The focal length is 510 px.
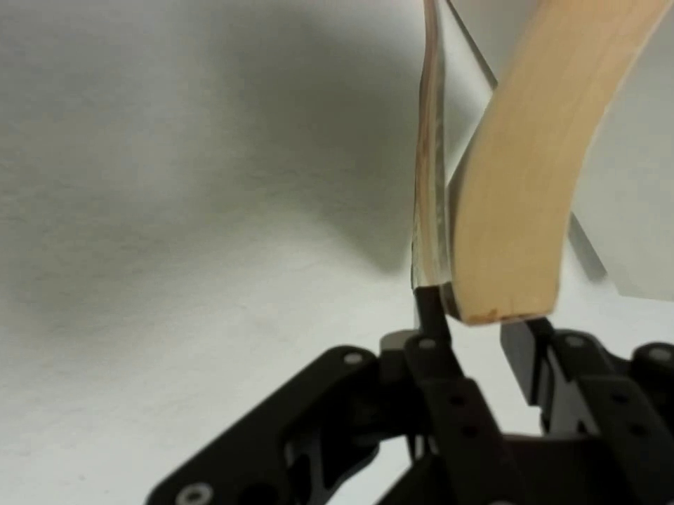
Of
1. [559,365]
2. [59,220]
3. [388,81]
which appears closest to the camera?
[559,365]

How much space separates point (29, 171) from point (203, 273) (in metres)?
0.100

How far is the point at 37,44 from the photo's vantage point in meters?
0.277

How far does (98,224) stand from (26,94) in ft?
0.237

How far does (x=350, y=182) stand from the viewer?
335 mm

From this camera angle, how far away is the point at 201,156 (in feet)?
0.997

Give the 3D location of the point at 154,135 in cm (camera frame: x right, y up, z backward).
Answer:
(-10.0, 6.5, -29.6)

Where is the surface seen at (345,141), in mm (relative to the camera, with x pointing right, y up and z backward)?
(6, 72, -332)

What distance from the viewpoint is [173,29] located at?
0.296 m

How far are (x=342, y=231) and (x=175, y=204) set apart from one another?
0.101 meters

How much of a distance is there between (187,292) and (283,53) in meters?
0.153

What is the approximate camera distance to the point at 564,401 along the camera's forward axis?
4.06 inches

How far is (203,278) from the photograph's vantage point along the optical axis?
1.012ft

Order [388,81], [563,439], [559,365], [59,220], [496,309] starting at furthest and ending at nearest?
1. [388,81]
2. [59,220]
3. [496,309]
4. [559,365]
5. [563,439]

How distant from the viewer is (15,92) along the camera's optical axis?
275 millimetres

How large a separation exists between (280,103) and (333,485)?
0.252 meters

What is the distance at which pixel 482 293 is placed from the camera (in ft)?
0.474

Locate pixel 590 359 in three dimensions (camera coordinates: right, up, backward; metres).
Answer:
(0.059, -0.025, -0.116)

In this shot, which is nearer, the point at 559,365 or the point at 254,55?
the point at 559,365

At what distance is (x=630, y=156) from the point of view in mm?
306

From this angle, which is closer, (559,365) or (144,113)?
(559,365)

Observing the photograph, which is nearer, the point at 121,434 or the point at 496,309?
the point at 496,309

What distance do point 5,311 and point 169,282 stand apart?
0.257ft
